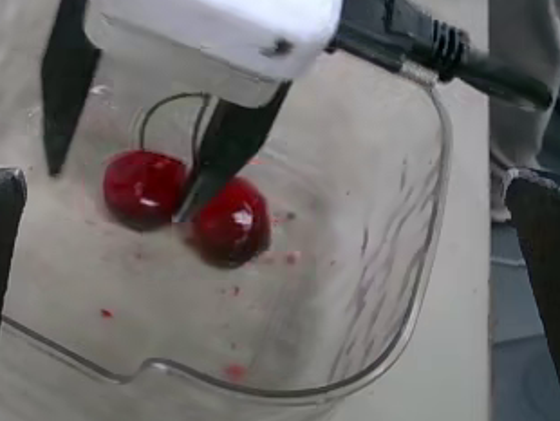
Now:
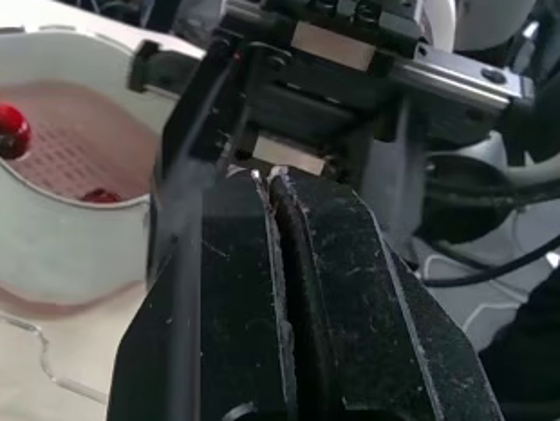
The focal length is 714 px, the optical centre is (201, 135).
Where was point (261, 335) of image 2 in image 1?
on the gripper
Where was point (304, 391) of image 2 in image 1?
on the gripper
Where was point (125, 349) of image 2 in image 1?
on the gripper
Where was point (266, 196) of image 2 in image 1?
on the gripper
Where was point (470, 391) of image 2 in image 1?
on the gripper
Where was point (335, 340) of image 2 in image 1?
on the gripper
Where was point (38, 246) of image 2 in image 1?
out of view
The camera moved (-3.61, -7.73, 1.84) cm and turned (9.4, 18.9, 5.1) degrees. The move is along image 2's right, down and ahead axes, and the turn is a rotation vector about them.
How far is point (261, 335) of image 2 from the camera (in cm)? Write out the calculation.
In image 1: it moves with the camera, so can't triangulate
Depth by eye ≈ 6.1 cm
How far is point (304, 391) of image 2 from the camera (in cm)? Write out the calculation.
In image 1: it moves with the camera, so can't triangulate
Depth by eye ≈ 6.1 cm
